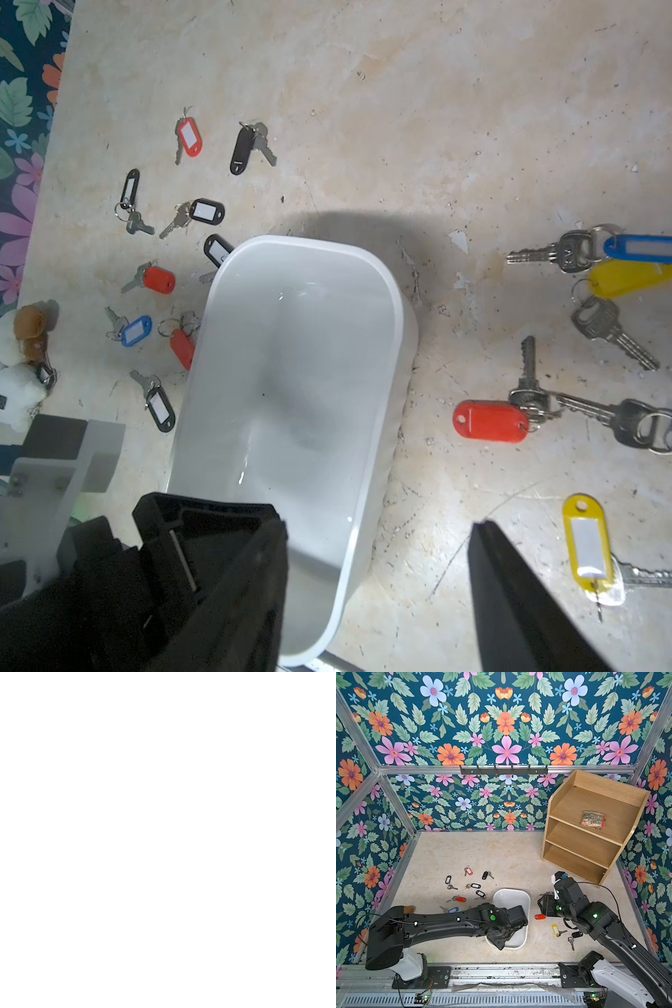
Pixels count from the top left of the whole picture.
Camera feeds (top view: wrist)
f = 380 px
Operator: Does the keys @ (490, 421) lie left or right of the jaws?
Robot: Right
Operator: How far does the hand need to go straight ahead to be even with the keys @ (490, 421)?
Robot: 5.3 inches
